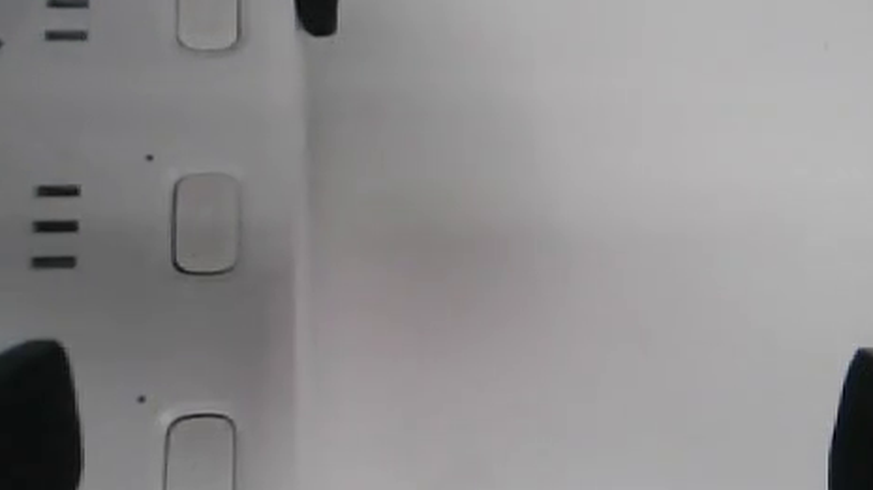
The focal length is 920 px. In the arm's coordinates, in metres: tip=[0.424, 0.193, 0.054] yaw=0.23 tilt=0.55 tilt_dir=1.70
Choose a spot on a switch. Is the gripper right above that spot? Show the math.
Switch: at (207, 214)
Spot straight below the gripper: (423, 428)
Error right in the picture: about -0.041 m
Error up in the picture: about 0.038 m
Picture right, in the arm's axes = (cos(yaw), sin(yaw)) = (cos(0.23), sin(0.23)) = (0.974, 0.228)
Picture up, in the arm's axes = (-sin(yaw), cos(yaw)) = (-0.228, 0.974)
Move = error right * picture right + error up * picture up = -0.041 * (0.974, 0.228) + 0.038 * (-0.228, 0.974) = (-0.049, 0.028) m
Goal = tip + move = (0.424, 0.193) + (-0.049, 0.028) = (0.375, 0.221) m
Distance to move = sqrt((-0.049)^2 + 0.028^2) = 0.056 m
Lined up (within 0.02 m)? 0.056 >= 0.02, so no
